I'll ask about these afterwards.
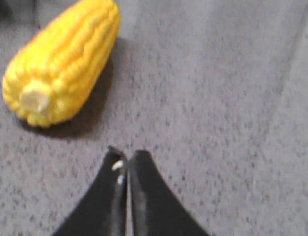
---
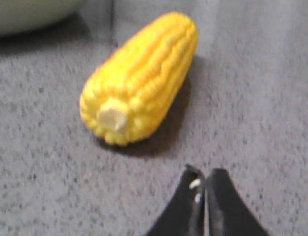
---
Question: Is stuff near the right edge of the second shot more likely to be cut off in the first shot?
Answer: no

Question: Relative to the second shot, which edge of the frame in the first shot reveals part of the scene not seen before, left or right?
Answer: right

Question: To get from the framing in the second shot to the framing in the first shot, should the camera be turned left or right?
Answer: right

